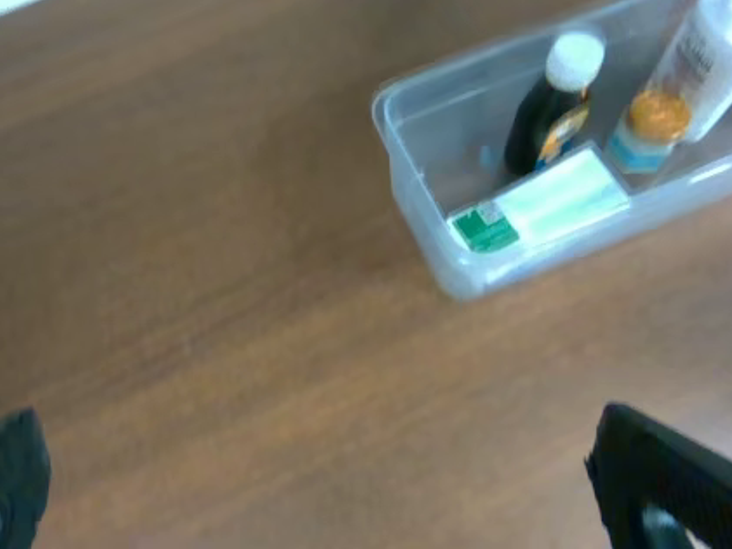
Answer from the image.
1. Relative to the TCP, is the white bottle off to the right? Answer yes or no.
Yes
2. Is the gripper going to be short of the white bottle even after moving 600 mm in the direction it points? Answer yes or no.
No
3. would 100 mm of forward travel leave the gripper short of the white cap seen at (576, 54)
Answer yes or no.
Yes
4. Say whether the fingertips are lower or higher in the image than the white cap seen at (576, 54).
Lower
